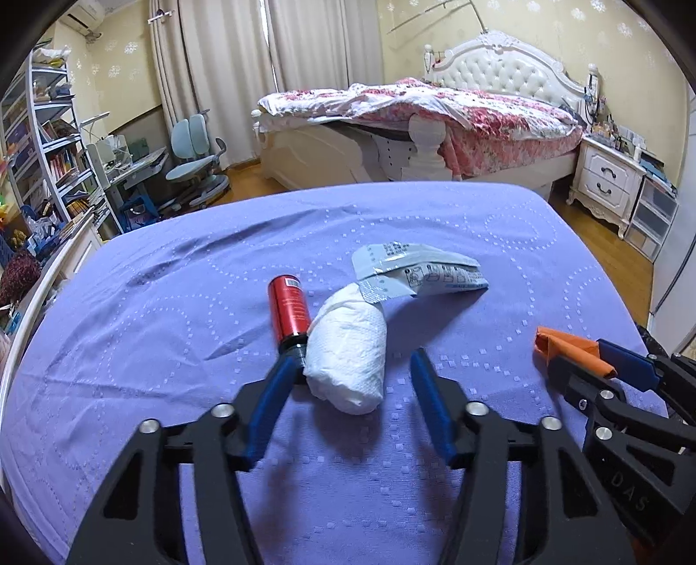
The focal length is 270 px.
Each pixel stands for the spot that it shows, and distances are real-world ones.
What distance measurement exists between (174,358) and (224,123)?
275.8 centimetres

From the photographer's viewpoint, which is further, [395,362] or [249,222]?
[249,222]

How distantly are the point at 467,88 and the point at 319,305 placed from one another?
2861 mm

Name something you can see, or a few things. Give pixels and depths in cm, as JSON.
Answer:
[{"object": "crinkled printed packet", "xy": [422, 273], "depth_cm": 13.6}, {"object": "glossy red cylinder", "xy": [289, 311], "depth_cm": 15.1}, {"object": "soft white tissue roll", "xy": [348, 352], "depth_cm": 10.7}]

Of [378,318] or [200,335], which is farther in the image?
[200,335]

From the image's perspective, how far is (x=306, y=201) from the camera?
290 mm

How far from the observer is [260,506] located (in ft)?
0.299

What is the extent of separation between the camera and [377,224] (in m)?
0.239

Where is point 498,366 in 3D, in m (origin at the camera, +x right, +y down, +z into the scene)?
(0.083, 0.041, 0.129)

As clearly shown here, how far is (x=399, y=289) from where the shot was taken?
13.3 cm

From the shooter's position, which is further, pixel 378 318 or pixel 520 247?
pixel 520 247

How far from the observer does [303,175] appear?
1.391 meters

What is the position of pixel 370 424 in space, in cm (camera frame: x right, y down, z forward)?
(1.0, 6.5, 11.9)

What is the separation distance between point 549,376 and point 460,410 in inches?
3.19

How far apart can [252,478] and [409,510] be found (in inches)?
2.99

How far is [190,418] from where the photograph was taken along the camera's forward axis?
0.412ft

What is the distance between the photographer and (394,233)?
0.742ft

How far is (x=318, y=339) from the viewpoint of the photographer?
4.72 inches
